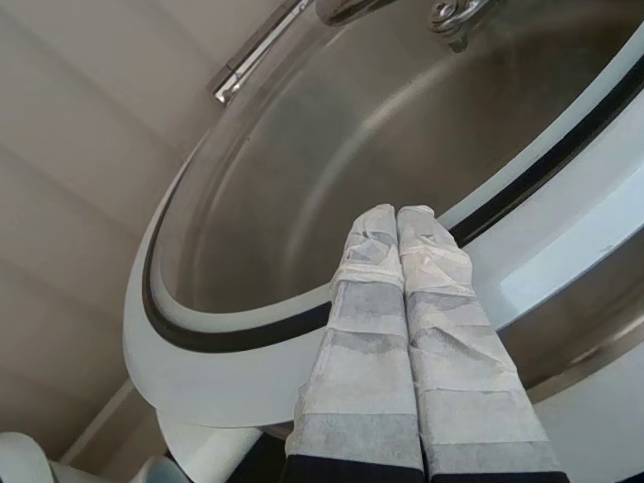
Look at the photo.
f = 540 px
distance from camera to point x=128, y=432 ... 18.6 inches
distance from camera to point x=87, y=335 ... 18.7 inches
distance from camera to point x=119, y=267 ... 18.3 inches
distance from camera to point x=379, y=92 ... 15.7 inches
